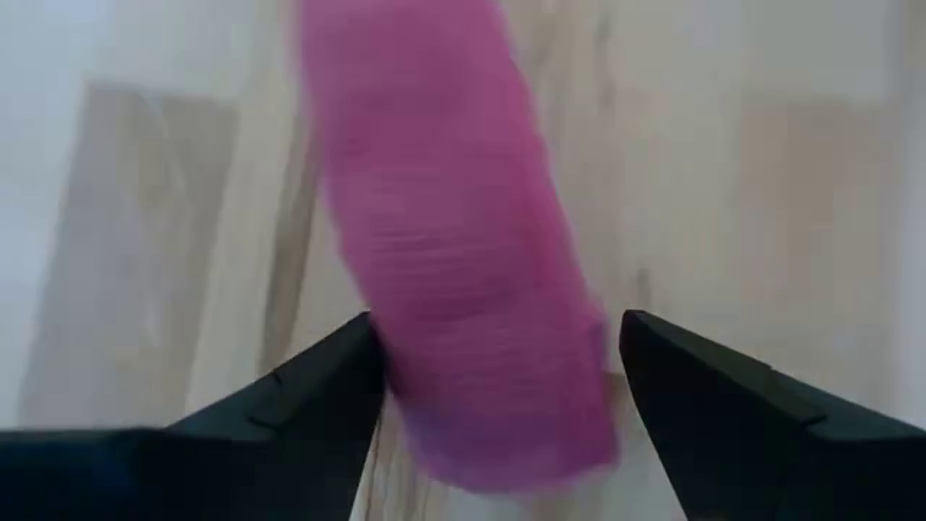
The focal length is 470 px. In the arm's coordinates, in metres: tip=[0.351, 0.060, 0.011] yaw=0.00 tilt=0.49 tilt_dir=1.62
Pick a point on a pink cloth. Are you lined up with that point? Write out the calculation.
Pink cloth: at (449, 214)
Where the gripper would land: (505, 335)
Offset right in the image ~ -0.013 m
Offset up in the image ~ 0.026 m
Image right, in the arm's axes = (cos(yaw), sin(yaw)) = (cos(0.00), sin(0.00)) = (1.000, 0.000)
Image up, in the arm's axes = (-sin(yaw), cos(yaw)) = (0.000, 1.000)
Move = offset right * image right + offset up * image up = -0.013 * (1.000, 0.000) + 0.026 * (0.000, 1.000) = (-0.013, 0.026) m
Target = tip + move = (0.351, 0.060) + (-0.013, 0.026) = (0.338, 0.086) m
Length of the move = sqrt((-0.013)**2 + 0.026**2) = 0.029 m
Lined up (within 0.02 m)? 0.029 >= 0.02, so no
